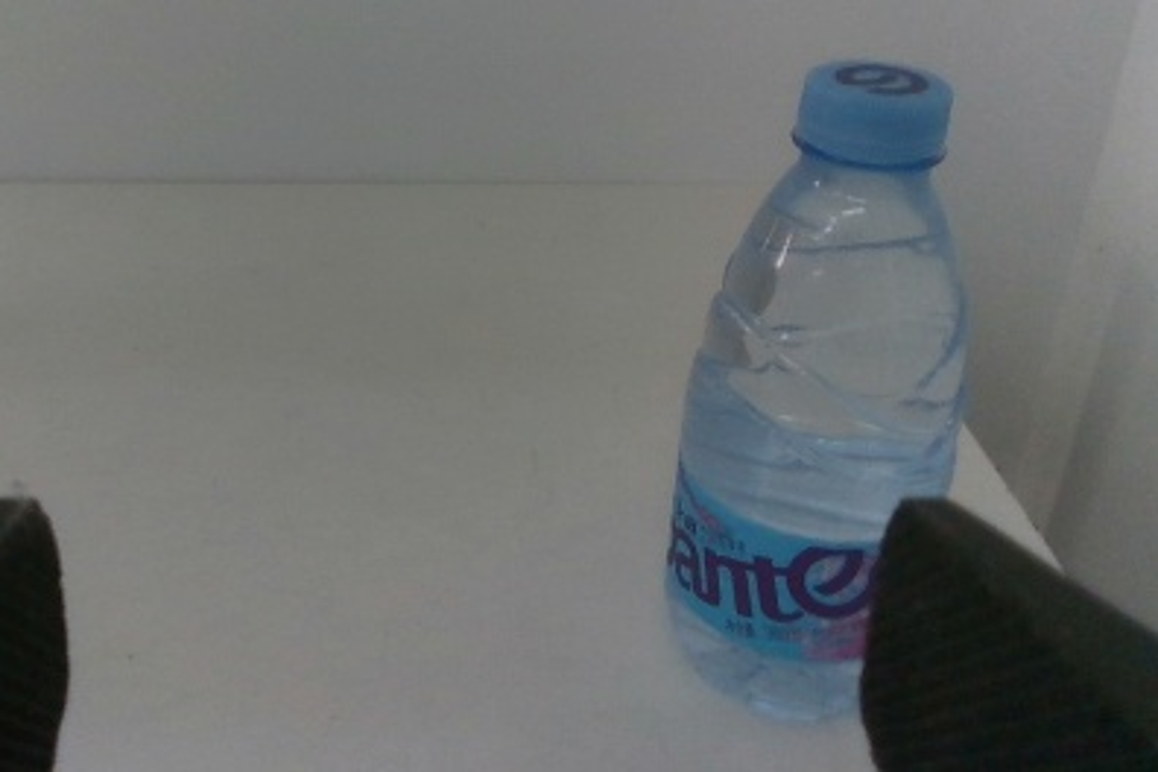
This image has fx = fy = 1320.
Query: Please tell me the depth of the blue cap @ x=875, y=103 as seen from the camera. I need it in cm.
Result: Looks like 27.4 cm.
Query: How long would a straight line from the bottle @ x=823, y=405 to the blue cap @ x=875, y=103 be in cm?
Result: It comes to 6.9 cm.
Query: How wide does the hand have to open to take the blue cap @ x=875, y=103 in cm?
Result: About 2.9 cm across.
Query: what depth is the bottle @ x=823, y=405 at
I need it in cm.
Result: I'd estimate 29.8 cm.
